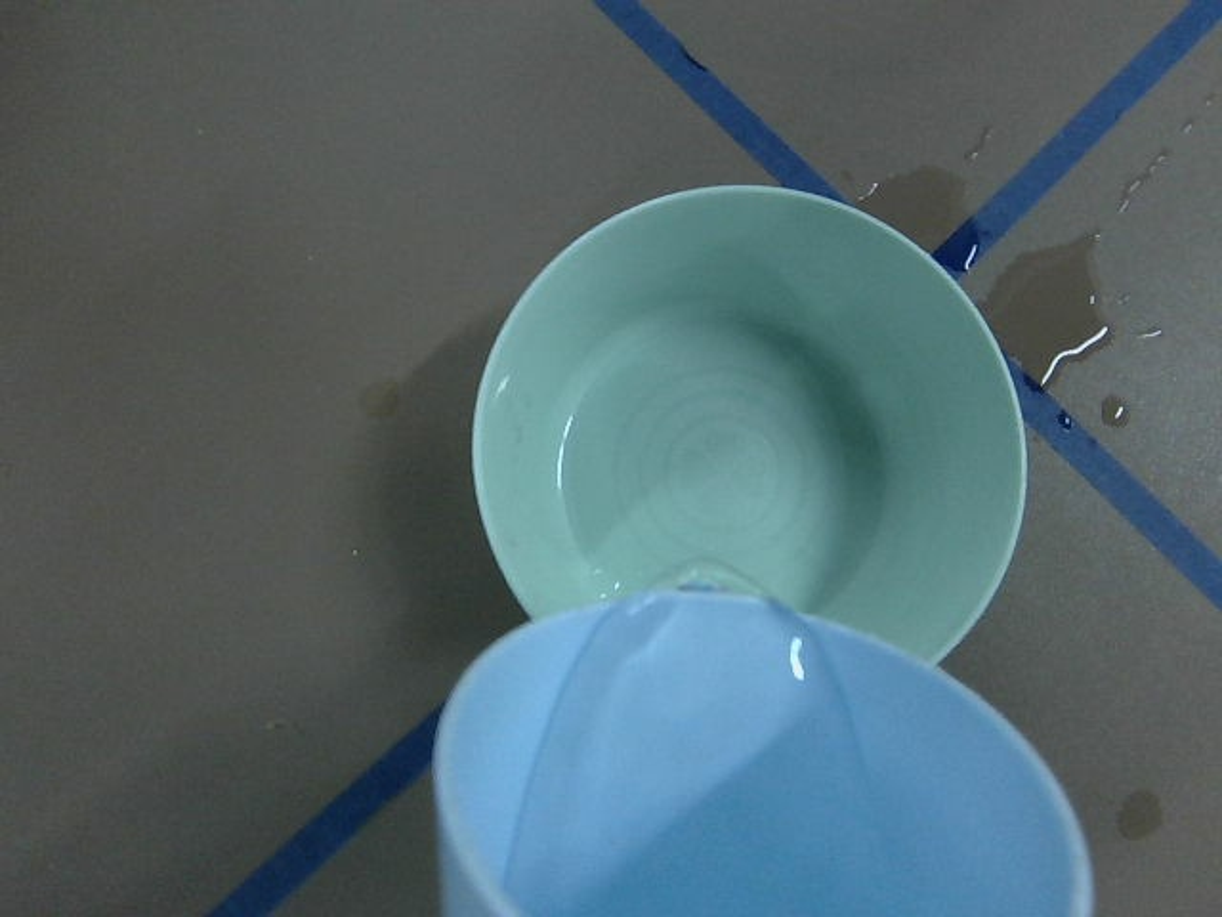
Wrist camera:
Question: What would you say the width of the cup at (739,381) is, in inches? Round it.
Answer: 5 inches.

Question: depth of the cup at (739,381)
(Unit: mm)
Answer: 234 millimeters.

